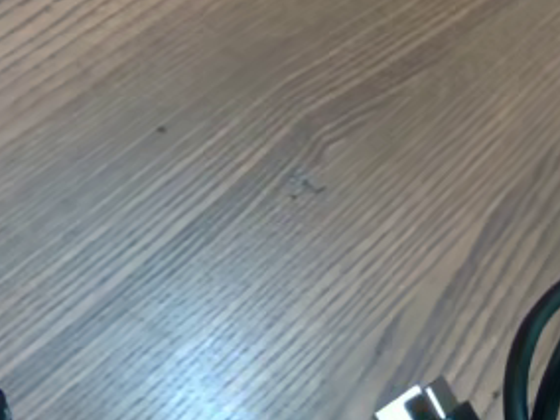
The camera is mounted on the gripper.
Between the point at (x=363, y=89) and the point at (x=507, y=194), how far is it? In inches, please. Return JSON. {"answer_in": 3.7}
Could you estimate how far the point at (x=103, y=237) is from the camera? In inches, please. Return JSON. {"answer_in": 11.3}
How far off is the point at (x=389, y=298) from whoever took this picture? In inches, please. Return JSON. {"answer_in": 11.7}
Depth of the point at (x=208, y=121) from the viewer? In inches, please. Return JSON. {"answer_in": 12.6}
